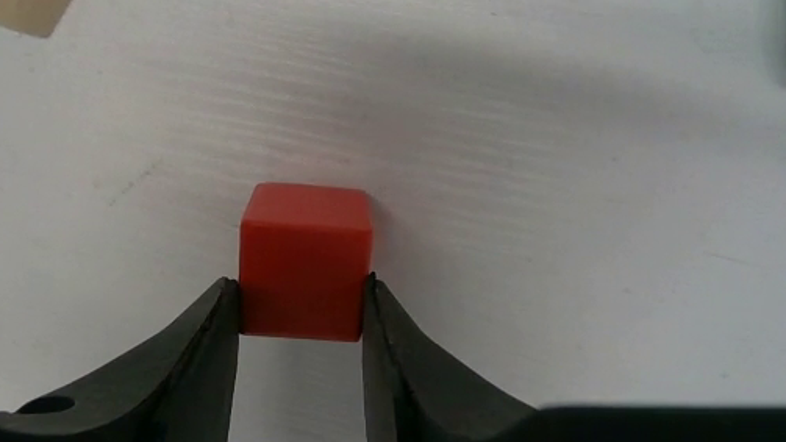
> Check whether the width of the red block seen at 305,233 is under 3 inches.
Yep
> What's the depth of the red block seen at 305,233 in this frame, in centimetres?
Approximately 13.7 centimetres
